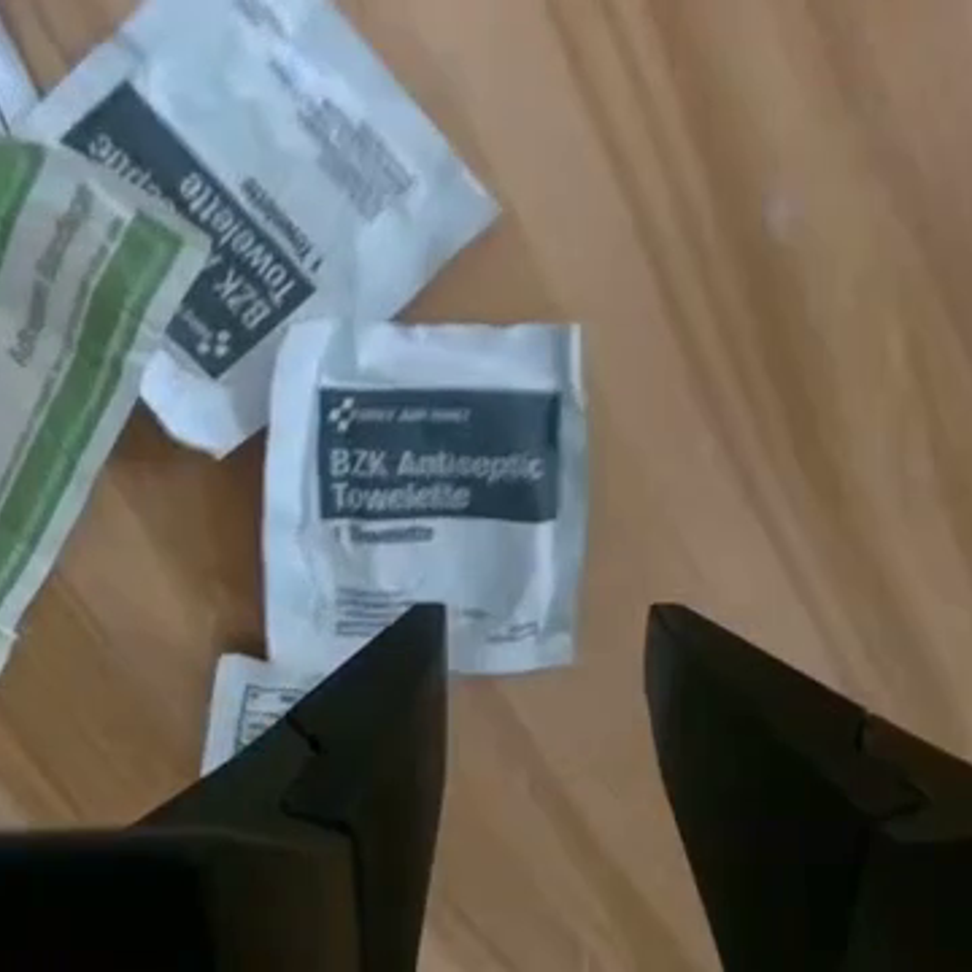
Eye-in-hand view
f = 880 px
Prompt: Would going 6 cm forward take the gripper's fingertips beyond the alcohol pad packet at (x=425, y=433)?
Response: Yes.

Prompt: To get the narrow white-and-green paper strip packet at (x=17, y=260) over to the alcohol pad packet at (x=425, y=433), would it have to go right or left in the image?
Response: Right.

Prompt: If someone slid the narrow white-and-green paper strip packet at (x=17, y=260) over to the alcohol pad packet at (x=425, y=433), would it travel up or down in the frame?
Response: Down.

